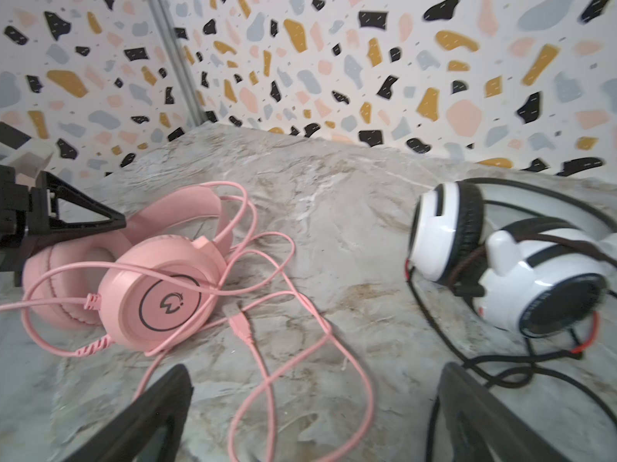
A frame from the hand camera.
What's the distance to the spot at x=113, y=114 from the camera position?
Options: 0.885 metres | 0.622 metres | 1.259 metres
0.622 metres

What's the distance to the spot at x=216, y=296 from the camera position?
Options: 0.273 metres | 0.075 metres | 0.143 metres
0.273 metres

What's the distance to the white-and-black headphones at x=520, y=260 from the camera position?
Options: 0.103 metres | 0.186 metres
0.186 metres

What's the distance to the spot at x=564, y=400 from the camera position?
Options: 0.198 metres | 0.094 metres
0.198 metres

